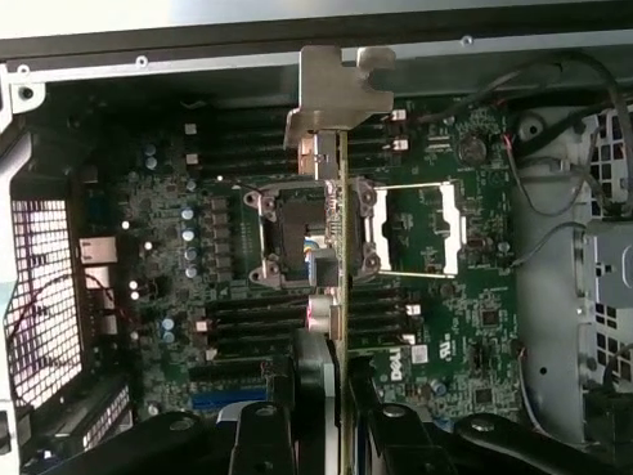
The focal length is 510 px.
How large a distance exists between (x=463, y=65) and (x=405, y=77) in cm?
4.1

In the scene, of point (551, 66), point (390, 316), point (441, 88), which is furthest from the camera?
point (390, 316)

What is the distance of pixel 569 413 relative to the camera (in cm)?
40.6

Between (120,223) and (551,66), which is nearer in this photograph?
(551,66)

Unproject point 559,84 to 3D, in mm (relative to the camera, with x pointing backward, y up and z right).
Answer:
(-347, 104, 165)

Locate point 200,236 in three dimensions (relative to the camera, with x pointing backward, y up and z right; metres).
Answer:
(-0.360, 0.001, -0.083)

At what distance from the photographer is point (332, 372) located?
138 mm

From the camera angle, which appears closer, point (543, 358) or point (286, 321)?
point (286, 321)

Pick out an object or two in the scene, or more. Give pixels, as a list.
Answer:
- gpu [341,281]

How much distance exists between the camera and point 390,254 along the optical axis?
36.2 centimetres

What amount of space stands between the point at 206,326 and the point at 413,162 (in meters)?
0.187

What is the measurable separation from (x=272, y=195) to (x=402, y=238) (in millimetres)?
99

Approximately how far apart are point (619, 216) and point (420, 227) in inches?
4.94

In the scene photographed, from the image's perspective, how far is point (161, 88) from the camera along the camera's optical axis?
0.957 ft

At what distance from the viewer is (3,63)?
0.203m

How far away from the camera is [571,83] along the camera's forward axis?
1.137ft

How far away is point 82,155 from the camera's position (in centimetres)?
29.5

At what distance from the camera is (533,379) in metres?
0.400
